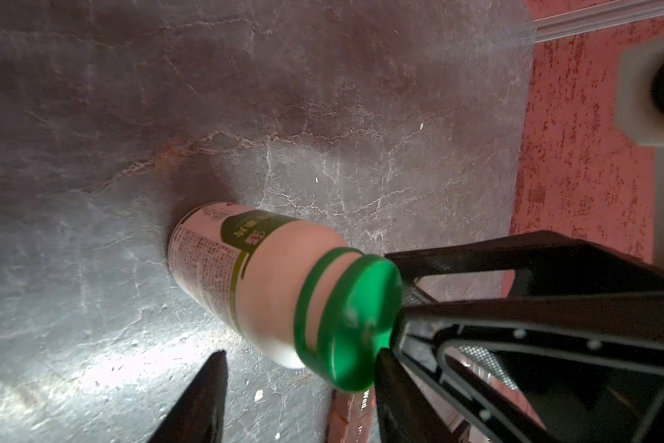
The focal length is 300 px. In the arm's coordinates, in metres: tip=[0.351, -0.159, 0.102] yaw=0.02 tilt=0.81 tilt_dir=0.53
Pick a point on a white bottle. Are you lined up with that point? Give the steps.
White bottle: pixel (308, 296)
Where the gripper would land if lowered vertically: (294, 366)
Error right in the image ≈ 0.001 m
Error up in the image ≈ 0.023 m
Image right, in the arm's axes = (cos(yaw), sin(yaw)) = (cos(0.02), sin(0.02)) = (1.000, 0.020)
Image up, in the arm's axes = (-sin(yaw), cos(yaw)) = (-0.020, 1.000)
Move = error right · image right + error up · image up = 0.001 · (1.000, 0.020) + 0.023 · (-0.020, 1.000) = (0.001, 0.023) m
Goal = tip + move = (0.351, -0.159) + (0.001, 0.023) = (0.352, -0.136) m
Length of the move = √(0.001² + 0.023²) = 0.023 m
Lined up (within 0.02 m)? 0.023 ≥ 0.02, so no
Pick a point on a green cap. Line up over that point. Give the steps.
Green cap: pixel (364, 300)
Where the gripper would land if lowered vertically: (294, 366)
Error right in the image ≈ 0.011 m
Error up in the image ≈ 0.023 m
Image right, in the arm's axes = (cos(yaw), sin(yaw)) = (cos(0.02), sin(0.02)) = (1.000, 0.020)
Image up, in the arm's axes = (-sin(yaw), cos(yaw)) = (-0.020, 1.000)
Move = error right · image right + error up · image up = 0.011 · (1.000, 0.020) + 0.023 · (-0.020, 1.000) = (0.011, 0.023) m
Goal = tip + move = (0.351, -0.159) + (0.011, 0.023) = (0.362, -0.136) m
Length of the move = √(0.011² + 0.023²) = 0.025 m
Already lined up (within 0.02 m)? 0.025 ≥ 0.02, so no
